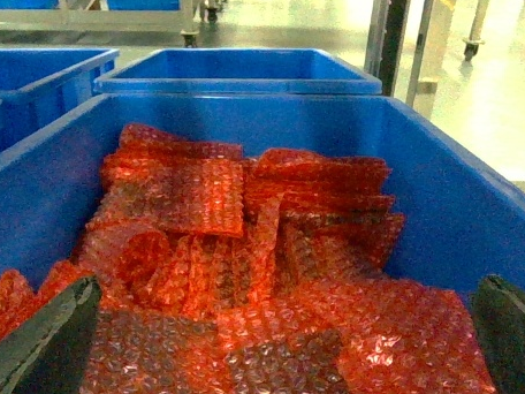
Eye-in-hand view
sideways and vertical correction to aim the gripper at the red bubble-wrap bags at pixel (256, 336), in cm?
Answer: I'd say 0.2 cm left and 14.5 cm down.
